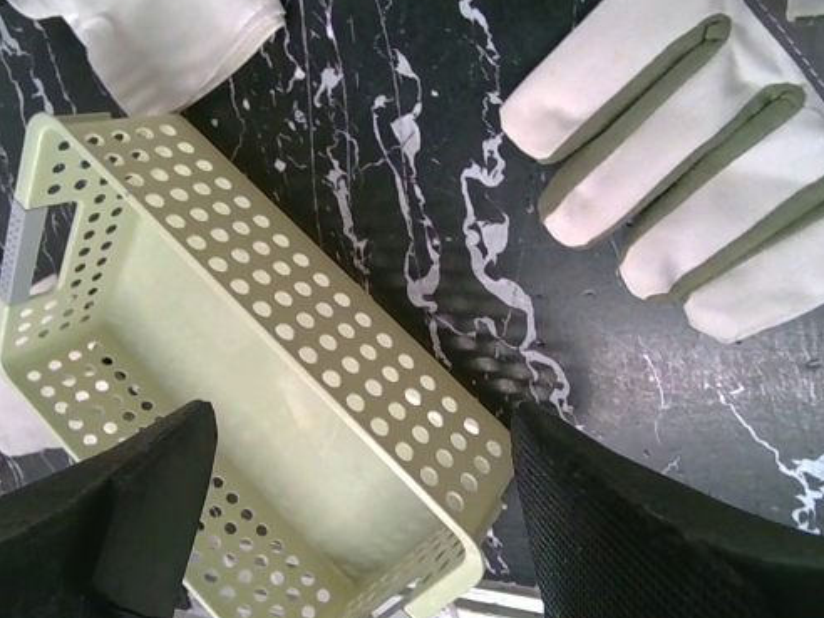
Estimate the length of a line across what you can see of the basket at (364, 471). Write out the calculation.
Actual size ≈ 29.3 cm
Edge pixels: (18, 185), (440, 607)
Size in pixels = √((440 − 18)² + (607 − 185)²) = 597 px
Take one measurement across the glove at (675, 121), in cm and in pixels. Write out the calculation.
Actual size ≈ 13.1 cm
Edge pixels: (604, 2), (793, 316)
Size in pixels = √((793 − 604)² + (316 − 2)²) = 366 px
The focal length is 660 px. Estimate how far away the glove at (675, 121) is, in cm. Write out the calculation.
Depth = focal length × actual size ÷ size in pixels = 660 × 13.1 ÷ 366 = 23.6 cm
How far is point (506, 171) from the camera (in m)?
0.28
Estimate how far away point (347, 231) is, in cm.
34.2
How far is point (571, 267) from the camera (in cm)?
28.5
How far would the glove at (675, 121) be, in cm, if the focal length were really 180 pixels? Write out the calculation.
Depth = focal length × actual size ÷ size in pixels = 180 × 13.1 ÷ 366 = 6.4 cm
